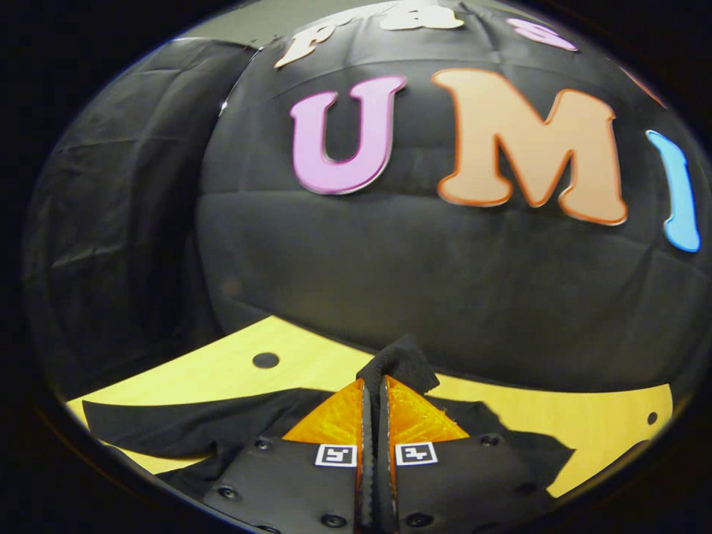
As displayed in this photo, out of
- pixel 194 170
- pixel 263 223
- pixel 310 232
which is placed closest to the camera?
pixel 310 232

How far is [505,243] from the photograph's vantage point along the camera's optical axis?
1.090ft

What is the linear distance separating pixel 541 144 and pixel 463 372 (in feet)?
1.595

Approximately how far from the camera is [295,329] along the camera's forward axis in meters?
0.505

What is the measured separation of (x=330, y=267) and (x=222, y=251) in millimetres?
448

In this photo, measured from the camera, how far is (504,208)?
32.1cm

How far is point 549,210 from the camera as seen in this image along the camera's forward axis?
0.927 feet

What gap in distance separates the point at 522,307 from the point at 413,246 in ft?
0.731

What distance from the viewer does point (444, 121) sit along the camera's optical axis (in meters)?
0.333

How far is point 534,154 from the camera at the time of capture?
269mm

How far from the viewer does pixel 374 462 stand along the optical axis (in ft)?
0.179

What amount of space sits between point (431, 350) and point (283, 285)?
0.398m

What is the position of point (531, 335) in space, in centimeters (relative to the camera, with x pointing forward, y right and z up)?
(32.5, 30.1, -12.5)

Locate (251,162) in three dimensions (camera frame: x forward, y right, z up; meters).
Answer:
(0.596, -0.298, 0.344)

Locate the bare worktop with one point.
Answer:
(591,422)

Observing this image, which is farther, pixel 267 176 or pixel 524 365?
pixel 267 176

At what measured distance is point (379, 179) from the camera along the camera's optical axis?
1.380 feet

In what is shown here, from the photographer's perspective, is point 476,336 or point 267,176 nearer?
point 476,336
